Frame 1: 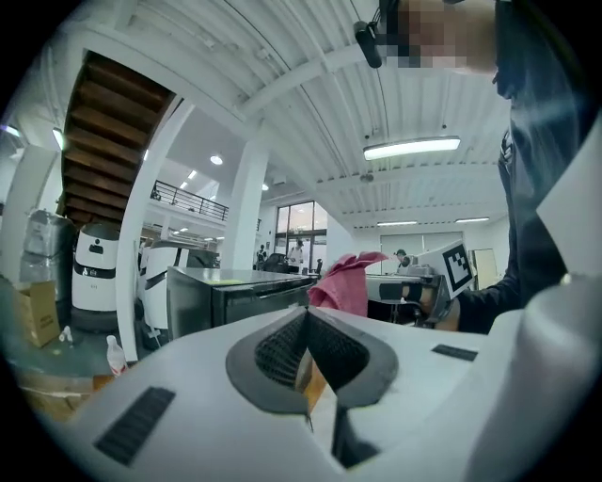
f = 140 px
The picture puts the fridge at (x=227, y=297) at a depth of 23 cm.
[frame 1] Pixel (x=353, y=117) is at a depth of 131 cm.
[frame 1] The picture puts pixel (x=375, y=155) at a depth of 147 cm.
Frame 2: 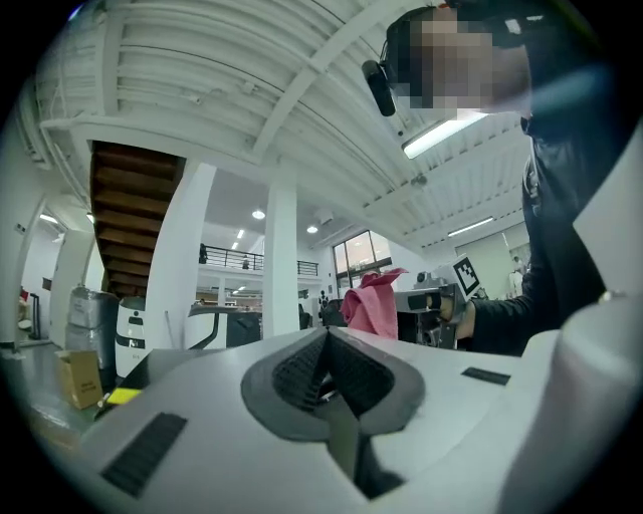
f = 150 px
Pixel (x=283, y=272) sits 115 cm from the camera.
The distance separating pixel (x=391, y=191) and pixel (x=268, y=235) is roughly 197 cm.
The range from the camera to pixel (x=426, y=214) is 288 cm.
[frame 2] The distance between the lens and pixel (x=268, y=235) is 130 cm.
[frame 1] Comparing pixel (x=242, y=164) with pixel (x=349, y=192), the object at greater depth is pixel (x=349, y=192).
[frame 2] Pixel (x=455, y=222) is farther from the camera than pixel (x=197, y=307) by 192 cm.
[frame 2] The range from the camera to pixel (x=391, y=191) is 219 cm.
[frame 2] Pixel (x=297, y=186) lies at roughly 164 cm from the camera.
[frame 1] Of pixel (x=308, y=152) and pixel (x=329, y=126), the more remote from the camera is pixel (x=308, y=152).
